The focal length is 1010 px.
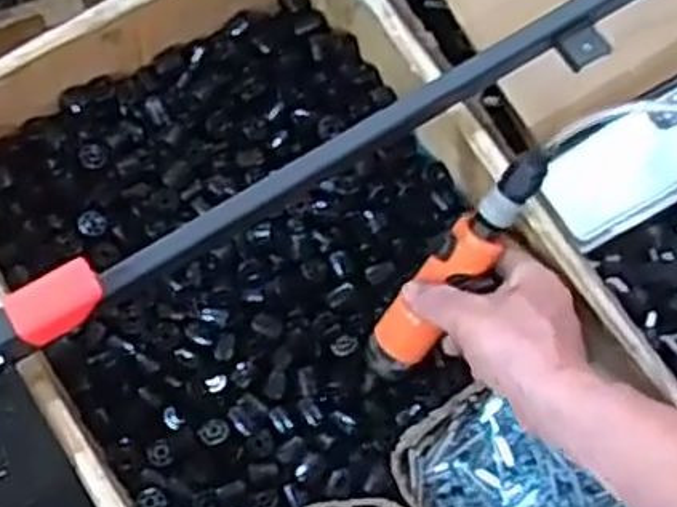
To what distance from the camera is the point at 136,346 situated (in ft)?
2.48

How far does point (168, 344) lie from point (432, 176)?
0.782ft

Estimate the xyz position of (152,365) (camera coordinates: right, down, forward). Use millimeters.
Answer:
(-141, 85, 753)

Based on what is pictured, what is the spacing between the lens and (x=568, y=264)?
27.21 inches

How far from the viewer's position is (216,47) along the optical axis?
0.81 meters

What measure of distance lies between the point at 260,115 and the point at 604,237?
28.9 centimetres

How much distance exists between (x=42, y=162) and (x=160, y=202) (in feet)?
0.32

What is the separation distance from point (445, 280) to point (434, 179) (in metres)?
0.12

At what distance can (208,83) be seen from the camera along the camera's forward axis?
79.7cm

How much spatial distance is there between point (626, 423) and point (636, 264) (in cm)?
27.4

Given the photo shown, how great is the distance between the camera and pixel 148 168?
2.547ft

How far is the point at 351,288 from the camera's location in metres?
0.76

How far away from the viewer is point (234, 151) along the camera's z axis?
790 mm

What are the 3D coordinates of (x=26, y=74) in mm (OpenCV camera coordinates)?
(-229, -132, 725)

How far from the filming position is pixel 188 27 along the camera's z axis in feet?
2.62

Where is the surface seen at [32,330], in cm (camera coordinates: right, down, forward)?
(-17.4, 4.4, 56.0)

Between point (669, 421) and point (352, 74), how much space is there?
377mm

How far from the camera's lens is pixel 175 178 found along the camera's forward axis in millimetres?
770

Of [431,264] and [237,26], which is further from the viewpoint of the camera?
[237,26]
